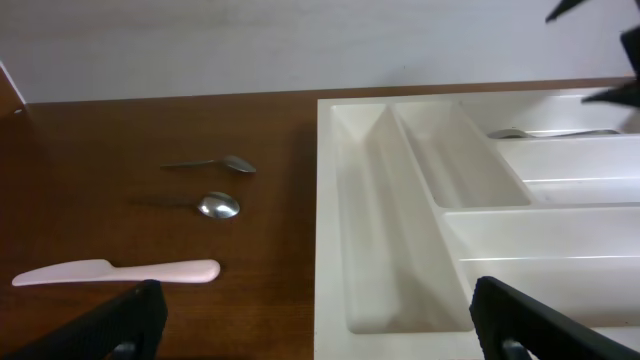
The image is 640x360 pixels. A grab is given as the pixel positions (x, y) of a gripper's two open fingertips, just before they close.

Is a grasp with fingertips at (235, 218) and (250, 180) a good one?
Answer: No

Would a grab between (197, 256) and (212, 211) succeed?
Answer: No

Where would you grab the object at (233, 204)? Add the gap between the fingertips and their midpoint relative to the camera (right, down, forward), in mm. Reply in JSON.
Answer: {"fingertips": [[210, 227], [225, 190]], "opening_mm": 57, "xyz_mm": [-106, 28, 335]}

